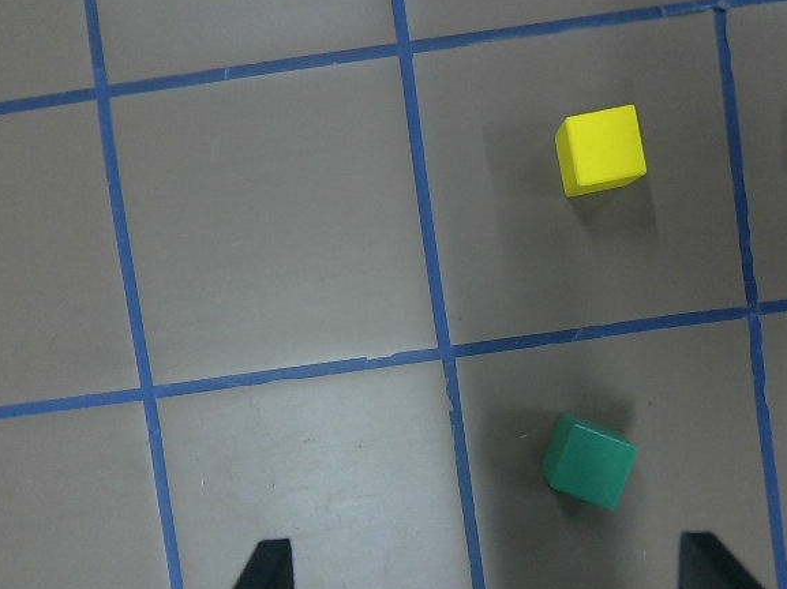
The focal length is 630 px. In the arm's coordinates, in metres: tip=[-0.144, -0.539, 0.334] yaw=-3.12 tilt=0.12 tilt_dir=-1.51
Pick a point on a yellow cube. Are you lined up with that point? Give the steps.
Yellow cube: pixel (600, 149)
Where the gripper would land: (454, 400)
Gap right in the picture ~ 0.104 m
Gap up in the picture ~ 0.179 m
Picture right, in the arm's axes = (cos(yaw), sin(yaw)) = (cos(-3.12), sin(-3.12)) = (-1.000, -0.022)
Picture up, in the arm's axes = (-sin(yaw), cos(yaw)) = (0.022, -1.000)
Move = gap right * picture right + gap up * picture up = 0.104 * (-1.000, -0.022) + 0.179 * (0.022, -1.000) = (-0.100, -0.181) m
New position = tip + move = (-0.144, -0.539) + (-0.100, -0.181) = (-0.244, -0.720) m
Distance to move = sqrt((-0.100)**2 + (-0.181)**2) = 0.207 m
Lined up (within 0.02 m)? 0.207 >= 0.02, so no
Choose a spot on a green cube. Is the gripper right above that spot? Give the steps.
Green cube: pixel (591, 461)
Where the gripper would land: (454, 400)
Gap right in the picture ~ 0.094 m
Gap up in the picture ~ -0.039 m
Picture right, in the arm's axes = (cos(yaw), sin(yaw)) = (cos(-3.12), sin(-3.12)) = (-1.000, -0.022)
Picture up, in the arm's axes = (-sin(yaw), cos(yaw)) = (0.022, -1.000)
Move = gap right * picture right + gap up * picture up = 0.094 * (-1.000, -0.022) + (-0.039) * (0.022, -1.000) = (-0.095, 0.037) m
New position = tip + move = (-0.144, -0.539) + (-0.095, 0.037) = (-0.239, -0.502) m
Distance to move = sqrt((-0.095)**2 + 0.037**2) = 0.102 m
Lined up (within 0.02 m)? 0.102 >= 0.02, so no
